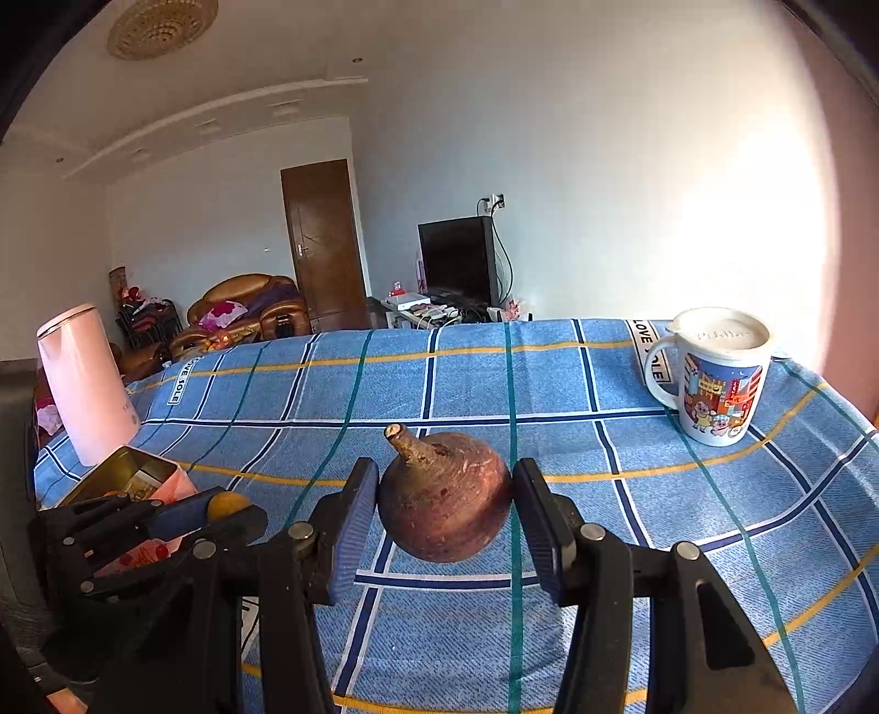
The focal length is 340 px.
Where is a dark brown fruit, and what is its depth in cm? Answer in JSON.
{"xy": [446, 492], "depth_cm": 10.1}
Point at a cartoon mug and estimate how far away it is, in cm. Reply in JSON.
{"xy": [724, 348], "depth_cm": 18.2}
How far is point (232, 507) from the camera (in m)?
0.142
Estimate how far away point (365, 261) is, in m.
4.252
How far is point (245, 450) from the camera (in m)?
0.296
